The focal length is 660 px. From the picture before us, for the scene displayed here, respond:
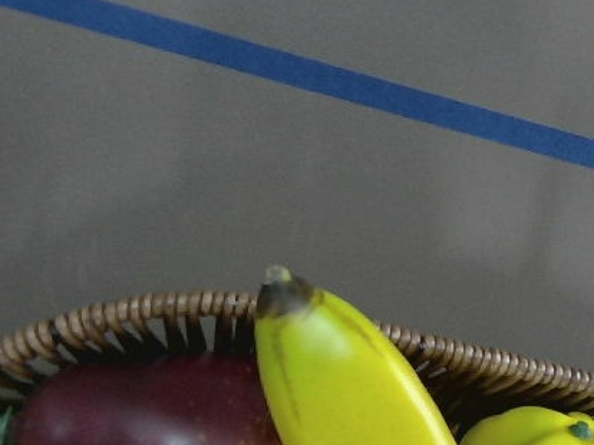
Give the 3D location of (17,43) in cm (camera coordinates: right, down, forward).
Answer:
(-8.6, -5.5, 21.6)

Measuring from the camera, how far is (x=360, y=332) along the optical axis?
0.478ft

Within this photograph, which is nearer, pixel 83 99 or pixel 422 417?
pixel 422 417

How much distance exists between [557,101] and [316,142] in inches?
3.50

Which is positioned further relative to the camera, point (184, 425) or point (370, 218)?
point (370, 218)

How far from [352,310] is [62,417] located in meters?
0.083

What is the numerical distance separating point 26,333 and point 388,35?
0.479 feet

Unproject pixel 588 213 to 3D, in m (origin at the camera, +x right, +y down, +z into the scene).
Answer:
(0.109, -0.004, 0.240)

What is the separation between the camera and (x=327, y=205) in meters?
0.230

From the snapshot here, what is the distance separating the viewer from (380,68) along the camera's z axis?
22.7 centimetres

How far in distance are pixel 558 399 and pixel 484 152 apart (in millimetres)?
88

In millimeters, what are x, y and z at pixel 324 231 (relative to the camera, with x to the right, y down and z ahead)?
(10, 3, 231)

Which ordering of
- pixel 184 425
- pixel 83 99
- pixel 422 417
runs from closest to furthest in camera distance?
pixel 422 417, pixel 184 425, pixel 83 99

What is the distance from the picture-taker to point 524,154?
23.5cm

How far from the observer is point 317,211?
230mm

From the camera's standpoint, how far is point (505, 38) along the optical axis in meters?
0.229

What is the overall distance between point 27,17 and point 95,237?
0.071 metres

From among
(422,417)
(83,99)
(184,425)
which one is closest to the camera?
(422,417)

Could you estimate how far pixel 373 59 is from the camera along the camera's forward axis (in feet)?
0.743

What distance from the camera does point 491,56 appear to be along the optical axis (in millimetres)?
230

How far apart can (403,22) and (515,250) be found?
3.58 inches

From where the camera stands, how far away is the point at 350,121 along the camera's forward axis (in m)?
0.228

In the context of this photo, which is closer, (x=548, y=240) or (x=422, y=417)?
(x=422, y=417)
